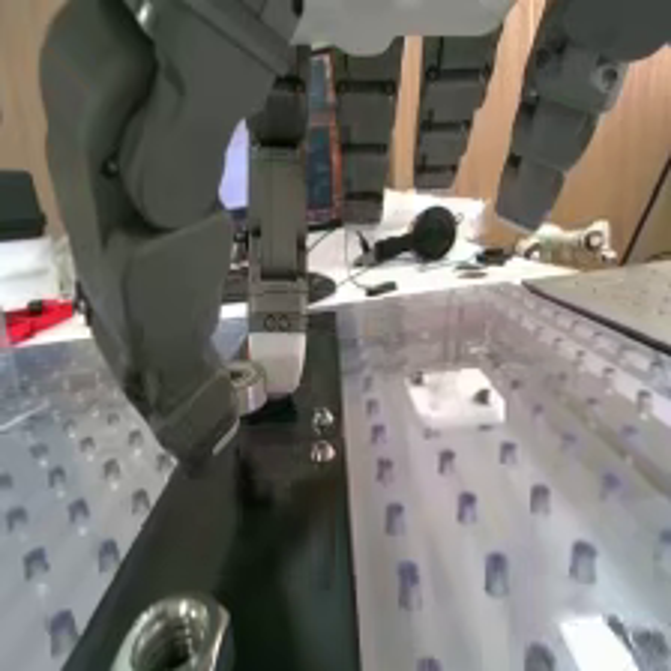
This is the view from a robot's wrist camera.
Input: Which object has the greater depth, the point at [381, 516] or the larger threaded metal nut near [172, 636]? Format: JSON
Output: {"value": "point at [381, 516]"}
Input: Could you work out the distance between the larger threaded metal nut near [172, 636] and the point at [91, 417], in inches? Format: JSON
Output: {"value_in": 7.6}
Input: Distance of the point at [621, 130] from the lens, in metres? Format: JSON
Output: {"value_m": 2.514}
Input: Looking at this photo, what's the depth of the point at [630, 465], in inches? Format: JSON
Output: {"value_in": 5.7}
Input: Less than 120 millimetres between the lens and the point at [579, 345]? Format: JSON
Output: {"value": false}
